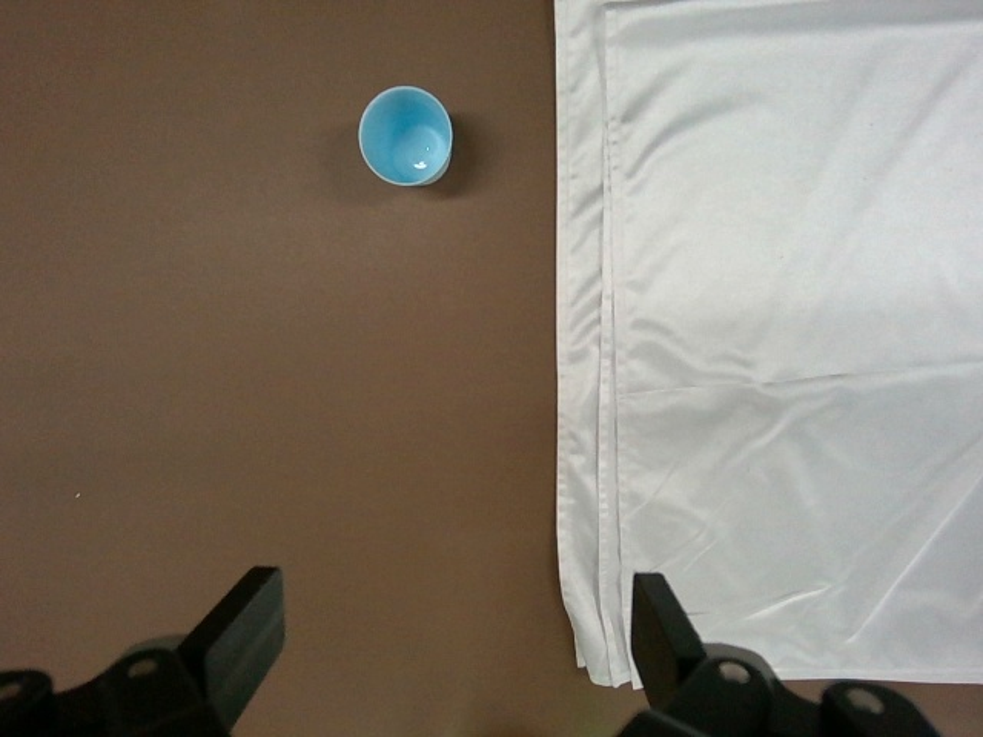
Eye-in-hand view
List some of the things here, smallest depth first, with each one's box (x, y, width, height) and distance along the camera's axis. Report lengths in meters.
- blue cup: [358, 86, 95, 100]; 0.544 m
- white cloth: [558, 0, 425, 683]; 0.563 m

